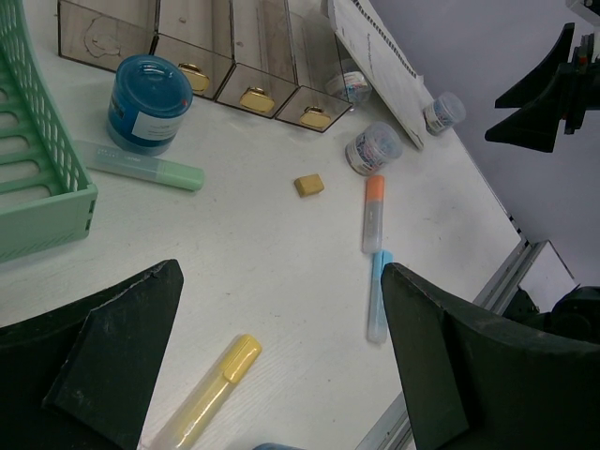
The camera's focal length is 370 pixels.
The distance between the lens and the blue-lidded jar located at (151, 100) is 0.308 m.
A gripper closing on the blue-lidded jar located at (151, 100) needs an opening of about 0.061 m.
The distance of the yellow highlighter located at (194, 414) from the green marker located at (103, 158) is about 0.233 m.
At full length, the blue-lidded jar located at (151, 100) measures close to 0.088 m.
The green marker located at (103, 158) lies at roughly 0.327 m from the camera.
